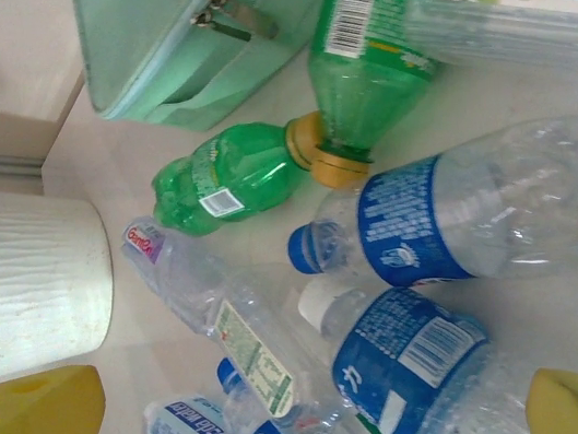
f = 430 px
Which way should you move, and how far in each direction, so you point directly at the mint-green zip case at pixel column 178, row 46? No need to be exact. Spell it out.

three inches left and two inches up

how much do we shift the wrist sideways to center the fingers on the green bottle at pixel column 366, row 71
No need to be exact. Spell it out.

one inch right

What is the distance between the camera and the long bottle at pixel column 504, row 204? No need to be exact. Spell it out.

six inches

Checking alignment with the long bottle at pixel column 504, row 204: does the arm go left or right?

right

